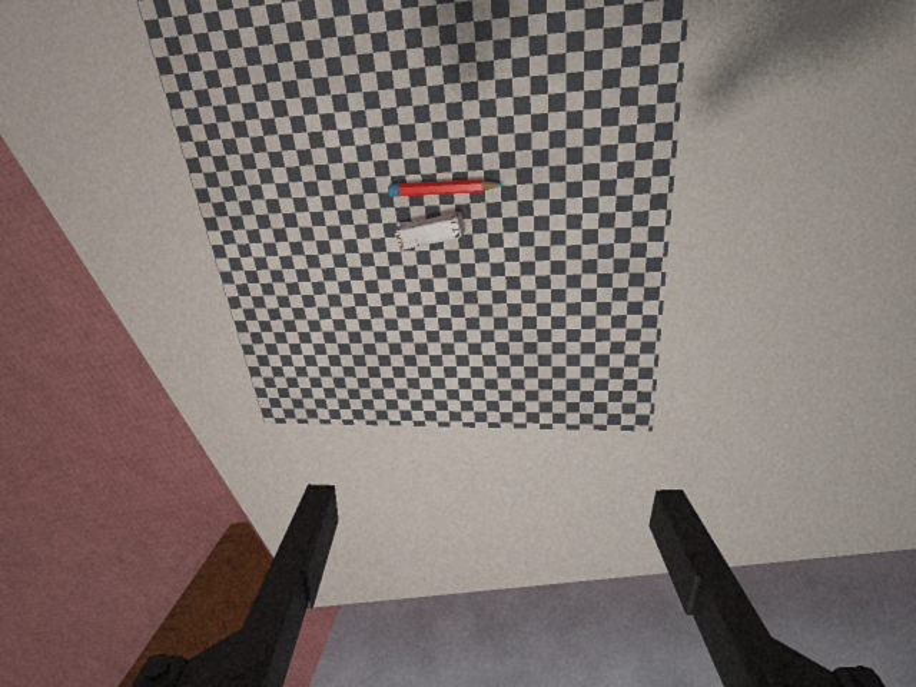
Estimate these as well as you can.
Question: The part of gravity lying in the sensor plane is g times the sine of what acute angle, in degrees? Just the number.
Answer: 29

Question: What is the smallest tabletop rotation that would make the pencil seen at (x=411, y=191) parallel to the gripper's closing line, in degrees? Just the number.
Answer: 5

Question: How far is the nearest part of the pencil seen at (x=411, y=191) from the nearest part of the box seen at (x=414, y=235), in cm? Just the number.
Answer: 1.5

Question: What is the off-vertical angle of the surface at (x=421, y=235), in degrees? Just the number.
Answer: 89

